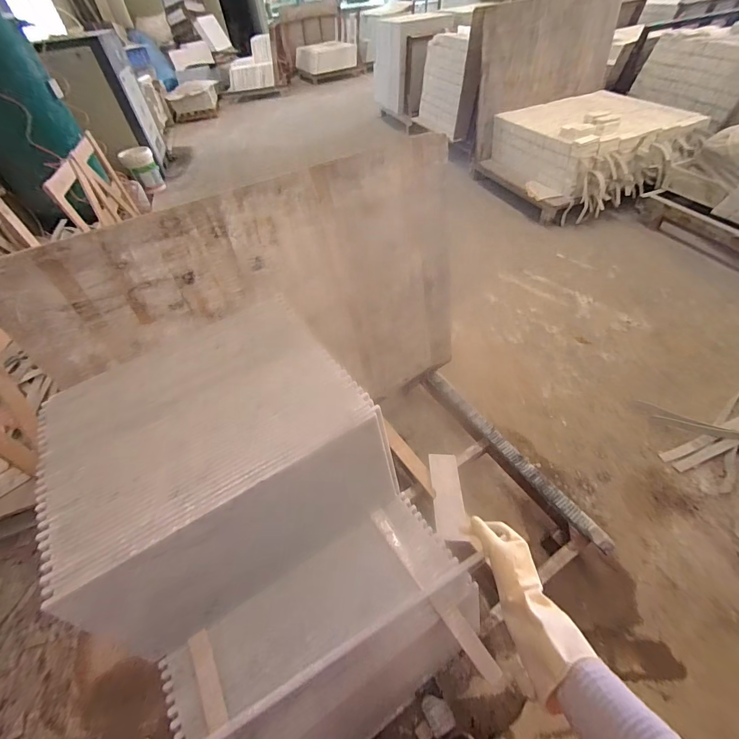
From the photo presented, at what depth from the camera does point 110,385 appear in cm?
80.6

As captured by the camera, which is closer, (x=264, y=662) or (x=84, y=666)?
(x=264, y=662)

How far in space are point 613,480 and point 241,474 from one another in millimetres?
1365

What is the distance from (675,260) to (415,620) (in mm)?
2472

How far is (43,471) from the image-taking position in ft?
2.245

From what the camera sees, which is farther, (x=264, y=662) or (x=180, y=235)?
(x=180, y=235)

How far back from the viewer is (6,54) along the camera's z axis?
1.745 m

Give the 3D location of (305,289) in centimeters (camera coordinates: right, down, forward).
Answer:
(-18.7, -23.6, 102.9)

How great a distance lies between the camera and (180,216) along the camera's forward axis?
776 mm

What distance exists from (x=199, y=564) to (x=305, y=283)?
0.729 metres

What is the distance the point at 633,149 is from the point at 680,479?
1.975 m

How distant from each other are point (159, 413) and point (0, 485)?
42.40 inches

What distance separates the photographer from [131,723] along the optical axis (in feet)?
3.422

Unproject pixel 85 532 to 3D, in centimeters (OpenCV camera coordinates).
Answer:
(-49.4, 28.4, 60.9)

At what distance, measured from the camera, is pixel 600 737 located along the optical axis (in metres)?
0.319

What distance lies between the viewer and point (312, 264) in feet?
3.295

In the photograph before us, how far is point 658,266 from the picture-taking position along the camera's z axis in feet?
6.414

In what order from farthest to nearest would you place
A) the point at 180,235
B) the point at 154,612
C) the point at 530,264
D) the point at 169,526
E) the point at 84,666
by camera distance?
the point at 530,264, the point at 84,666, the point at 180,235, the point at 154,612, the point at 169,526

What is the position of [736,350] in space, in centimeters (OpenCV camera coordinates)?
(171.7, -9.0, 163.8)

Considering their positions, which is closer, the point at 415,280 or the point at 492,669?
the point at 492,669

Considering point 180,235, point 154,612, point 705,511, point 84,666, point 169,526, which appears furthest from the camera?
point 705,511

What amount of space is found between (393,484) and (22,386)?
1622 mm

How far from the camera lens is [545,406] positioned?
4.994 feet
